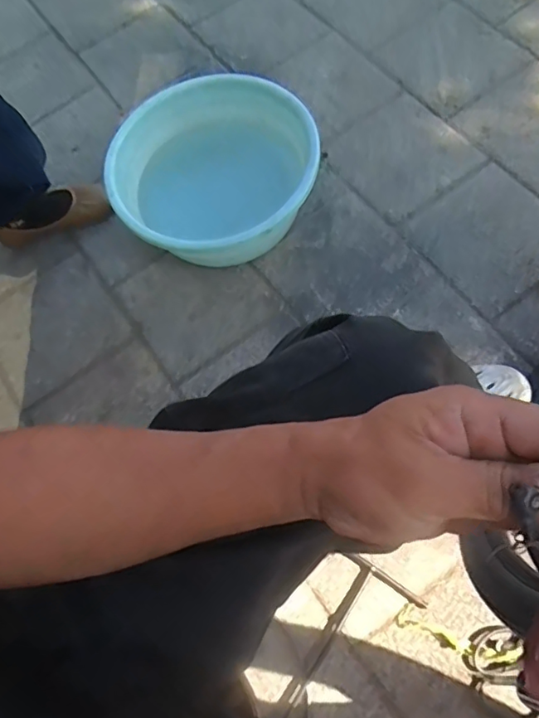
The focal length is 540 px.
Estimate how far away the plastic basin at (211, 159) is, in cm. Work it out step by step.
Endpoints: (103, 169), (319, 169)
Physical size ≈ 36.6 cm
Size in pixels = 319 − 103 = 216 px
Depth = focal length × physical size ÷ size in pixels = 540 × 36.6 ÷ 216 = 91.5 cm
